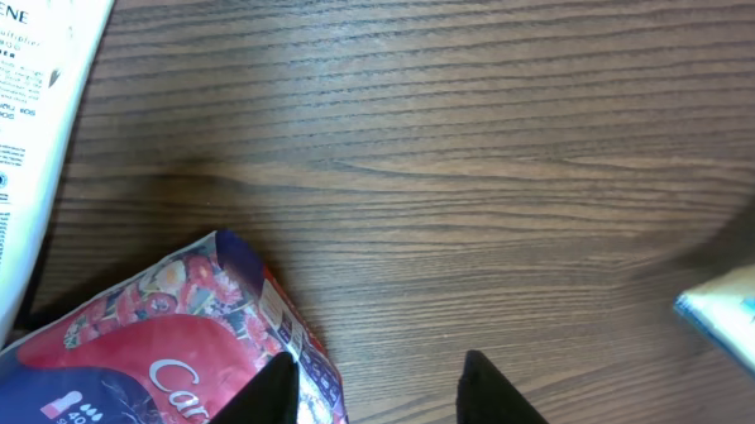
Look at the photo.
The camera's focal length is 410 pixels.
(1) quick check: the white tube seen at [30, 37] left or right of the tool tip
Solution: Left.
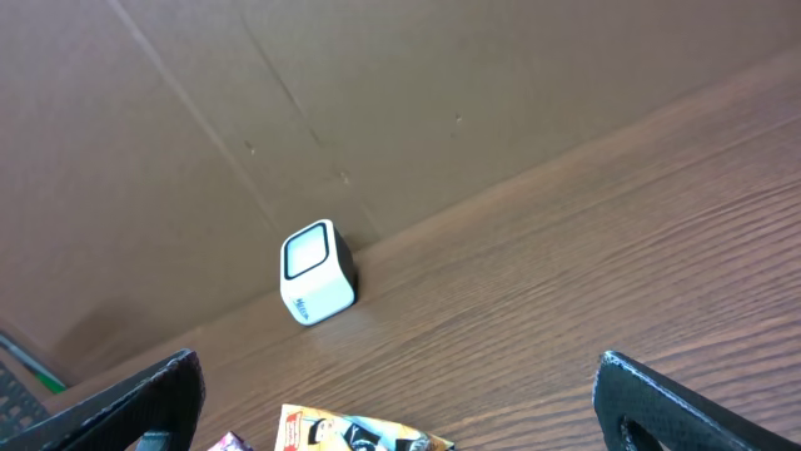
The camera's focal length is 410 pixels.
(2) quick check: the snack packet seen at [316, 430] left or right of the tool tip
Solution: Left.
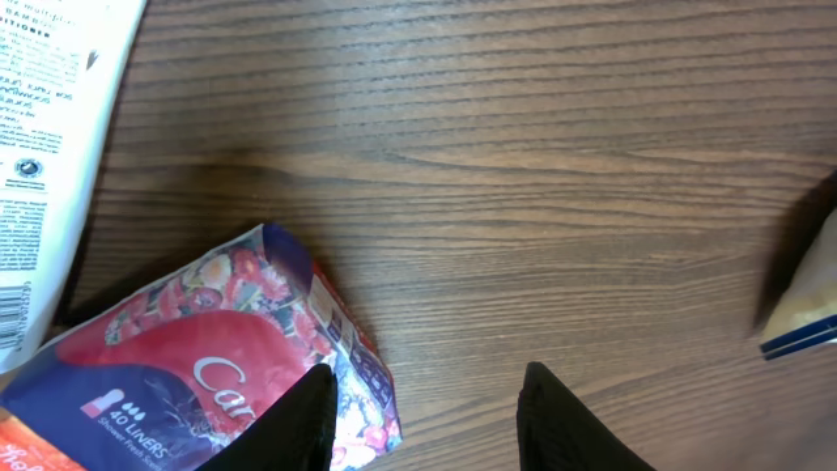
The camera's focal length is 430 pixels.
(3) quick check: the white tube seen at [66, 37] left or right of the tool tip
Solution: Left.
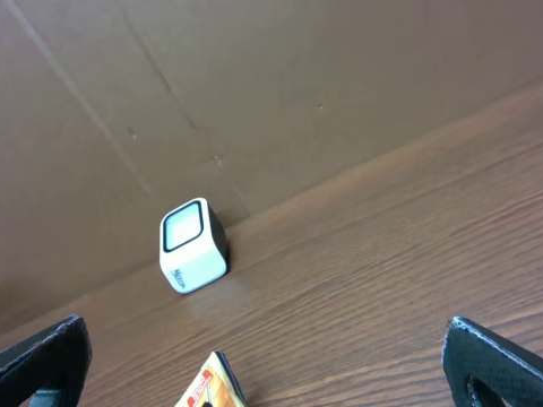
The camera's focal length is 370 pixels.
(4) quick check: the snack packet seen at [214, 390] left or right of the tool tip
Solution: Left.
